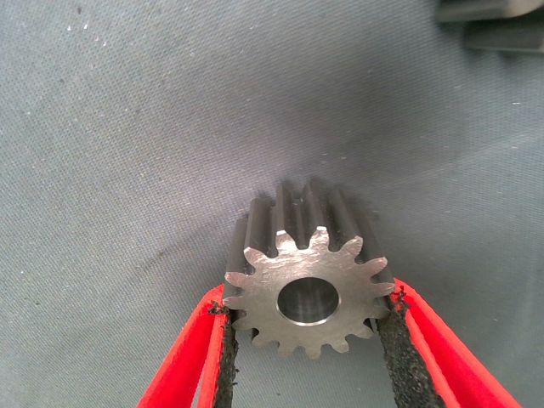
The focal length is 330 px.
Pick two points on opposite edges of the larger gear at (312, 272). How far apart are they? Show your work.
Physical span ≈ 3.9 cm
Edge pixels: (230, 253), (391, 291)
Span in pixels = √((391 - 230)² + (291 - 253)²) = 165 px
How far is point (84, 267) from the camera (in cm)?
10.9
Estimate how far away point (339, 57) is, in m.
0.082
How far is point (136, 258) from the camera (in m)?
0.108
